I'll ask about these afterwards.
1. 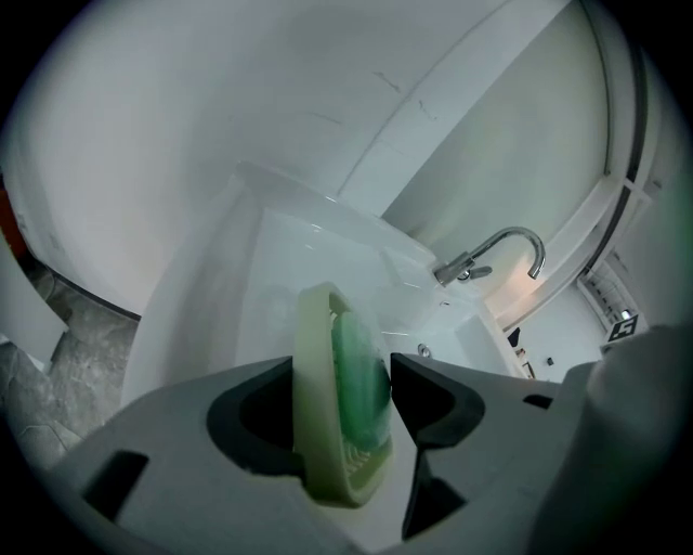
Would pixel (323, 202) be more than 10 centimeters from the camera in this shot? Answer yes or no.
Yes
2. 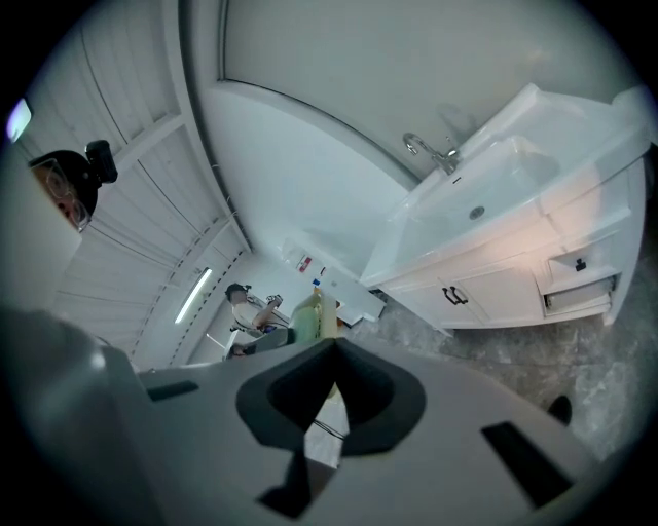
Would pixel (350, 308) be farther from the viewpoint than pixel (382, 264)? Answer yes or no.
Yes
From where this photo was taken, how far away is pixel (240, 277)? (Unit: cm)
Roughly 392.3 centimeters
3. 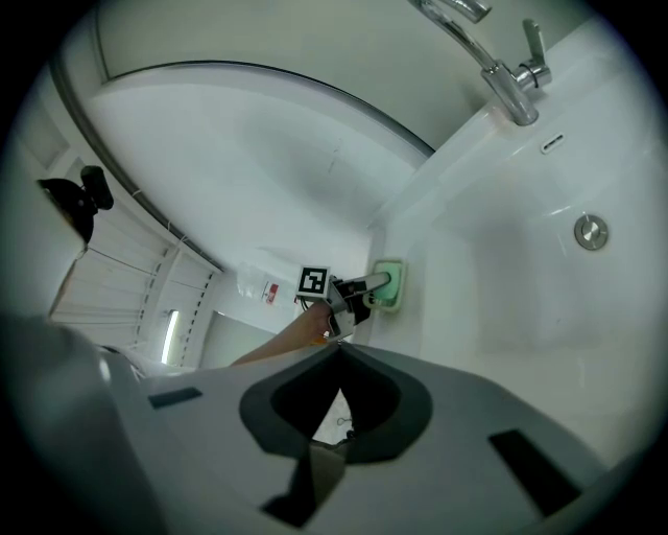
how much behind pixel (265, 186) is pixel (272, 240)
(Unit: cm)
Roughly 48.1 centimeters
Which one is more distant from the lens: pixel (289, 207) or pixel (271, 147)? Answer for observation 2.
Pixel (289, 207)
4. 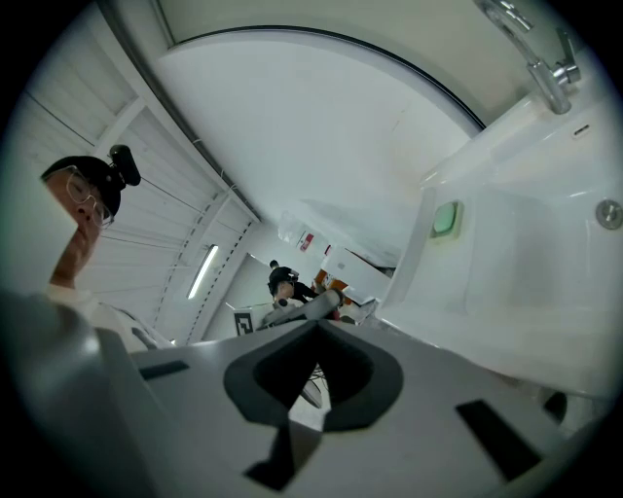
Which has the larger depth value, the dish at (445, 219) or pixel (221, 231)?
Pixel (221, 231)
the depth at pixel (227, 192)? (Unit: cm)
Roughly 215.4 centimeters
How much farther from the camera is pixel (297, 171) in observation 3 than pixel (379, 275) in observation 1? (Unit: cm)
16.5 centimeters
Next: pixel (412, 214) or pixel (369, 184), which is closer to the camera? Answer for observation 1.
Pixel (369, 184)
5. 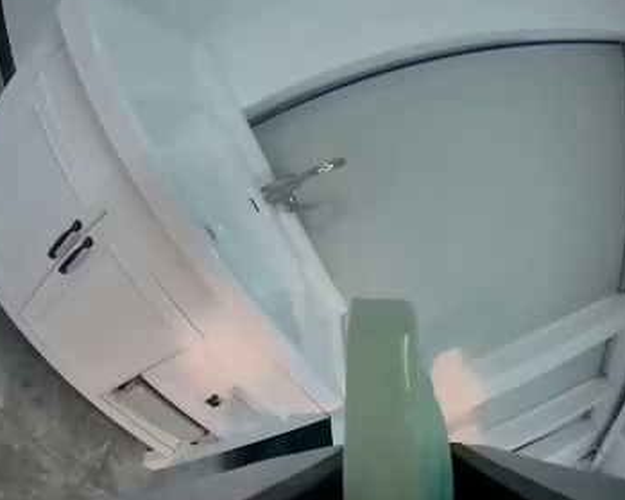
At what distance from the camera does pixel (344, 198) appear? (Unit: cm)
Roughly 103.6 centimeters
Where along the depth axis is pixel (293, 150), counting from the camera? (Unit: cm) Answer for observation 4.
Roughly 74.6 centimeters
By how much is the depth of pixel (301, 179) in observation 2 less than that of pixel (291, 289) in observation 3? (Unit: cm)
23.0 centimeters
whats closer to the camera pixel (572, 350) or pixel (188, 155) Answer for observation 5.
Pixel (188, 155)
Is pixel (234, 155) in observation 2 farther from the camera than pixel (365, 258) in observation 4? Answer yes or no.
No
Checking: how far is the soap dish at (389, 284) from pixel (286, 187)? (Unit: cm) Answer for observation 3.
Roughly 48.0 centimeters
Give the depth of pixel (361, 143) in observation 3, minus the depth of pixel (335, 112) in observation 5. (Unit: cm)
-62.8 centimeters
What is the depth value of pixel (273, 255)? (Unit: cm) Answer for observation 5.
Roughly 85.6 centimeters
